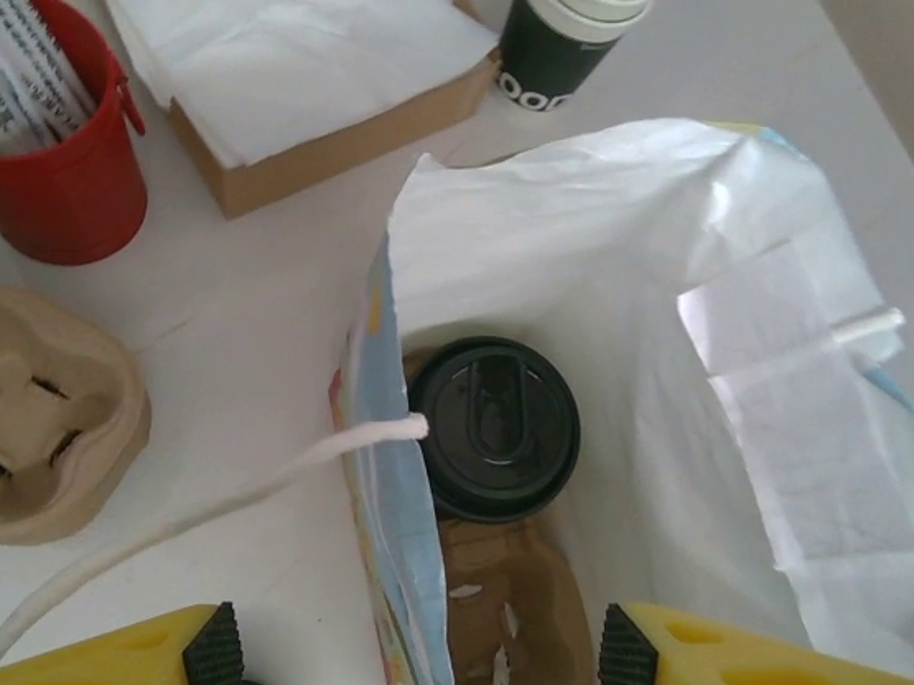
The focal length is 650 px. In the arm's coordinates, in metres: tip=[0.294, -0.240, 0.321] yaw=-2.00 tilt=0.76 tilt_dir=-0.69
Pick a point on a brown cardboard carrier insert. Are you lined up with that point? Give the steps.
Brown cardboard carrier insert: at (521, 633)
Going straight down, the gripper lands at: (296, 594)
Offset right in the image ≈ 0.128 m
Offset up in the image ≈ -0.023 m
Image right, in the arm's axes = (cos(yaw), sin(yaw)) = (cos(-2.00), sin(-2.00)) = (-0.416, -0.909)
Image up, in the arm's axes = (-sin(yaw), cos(yaw)) = (0.909, -0.416)
Move = offset right * image right + offset up * image up = 0.128 * (-0.416, -0.909) + (-0.023) * (0.909, -0.416) = (-0.074, -0.107) m
Target = tip + move = (0.294, -0.240) + (-0.074, -0.107) = (0.220, -0.347) m
Distance to move = sqrt((-0.074)^2 + (-0.107)^2) = 0.130 m
Lined up (within 0.02 m)? 0.130 >= 0.02, so no
